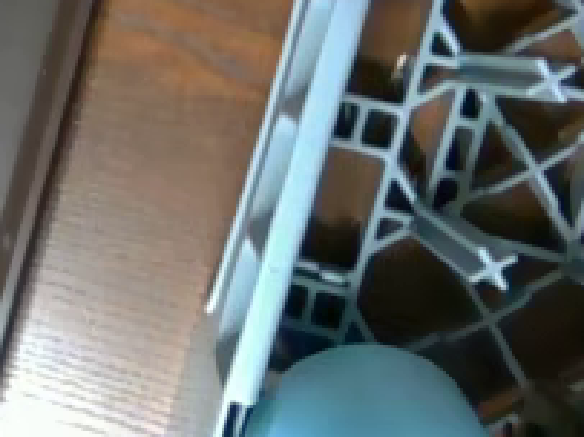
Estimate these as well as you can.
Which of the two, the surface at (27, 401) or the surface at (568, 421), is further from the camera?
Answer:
The surface at (27, 401).
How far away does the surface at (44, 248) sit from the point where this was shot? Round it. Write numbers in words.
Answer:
Fourteen inches.
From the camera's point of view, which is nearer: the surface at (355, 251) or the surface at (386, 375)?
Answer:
The surface at (386, 375).
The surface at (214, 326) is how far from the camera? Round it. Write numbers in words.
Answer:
Thirteen inches.
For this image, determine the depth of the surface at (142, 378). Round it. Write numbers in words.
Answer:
Fourteen inches.
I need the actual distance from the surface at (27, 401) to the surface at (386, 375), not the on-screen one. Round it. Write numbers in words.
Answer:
Six inches.
